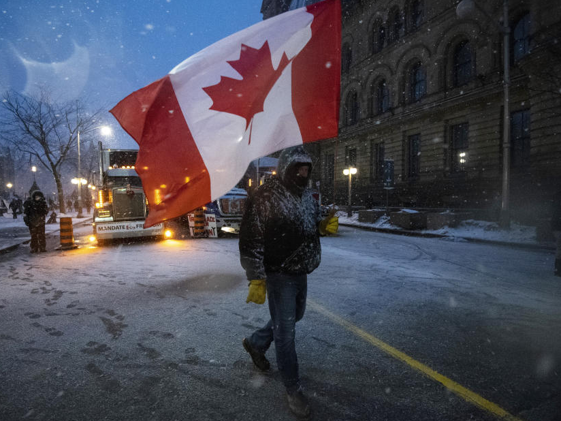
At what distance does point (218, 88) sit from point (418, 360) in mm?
3367

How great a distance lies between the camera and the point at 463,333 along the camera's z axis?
4108 millimetres

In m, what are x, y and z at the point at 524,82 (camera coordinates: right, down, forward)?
(12.57, -6.59, 18.96)

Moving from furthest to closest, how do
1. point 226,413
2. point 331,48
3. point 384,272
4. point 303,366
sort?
1. point 384,272
2. point 331,48
3. point 303,366
4. point 226,413

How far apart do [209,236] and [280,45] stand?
11.2m

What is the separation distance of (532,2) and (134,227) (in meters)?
20.2

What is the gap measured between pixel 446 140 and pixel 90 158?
196 feet

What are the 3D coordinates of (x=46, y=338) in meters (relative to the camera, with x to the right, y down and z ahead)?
(-2.64, 1.45, 3.96)

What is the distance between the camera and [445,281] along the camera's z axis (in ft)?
22.2

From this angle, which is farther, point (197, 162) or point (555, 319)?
point (555, 319)

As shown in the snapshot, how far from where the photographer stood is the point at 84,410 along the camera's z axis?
261 centimetres

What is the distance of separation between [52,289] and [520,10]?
24.4 m

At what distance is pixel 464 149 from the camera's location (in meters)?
23.0

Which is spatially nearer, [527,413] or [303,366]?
[527,413]

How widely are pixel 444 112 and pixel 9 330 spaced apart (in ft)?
84.4

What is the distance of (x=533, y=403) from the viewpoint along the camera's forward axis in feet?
8.94

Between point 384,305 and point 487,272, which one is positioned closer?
point 384,305

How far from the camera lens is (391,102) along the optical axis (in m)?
29.0

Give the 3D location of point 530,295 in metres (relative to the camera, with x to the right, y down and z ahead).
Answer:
(3.92, 1.33, 5.77)

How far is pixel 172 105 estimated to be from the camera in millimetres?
3661

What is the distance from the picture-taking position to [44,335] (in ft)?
13.3

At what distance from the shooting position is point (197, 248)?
37.1 ft

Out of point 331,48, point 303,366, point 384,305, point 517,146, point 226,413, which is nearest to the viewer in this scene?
point 226,413
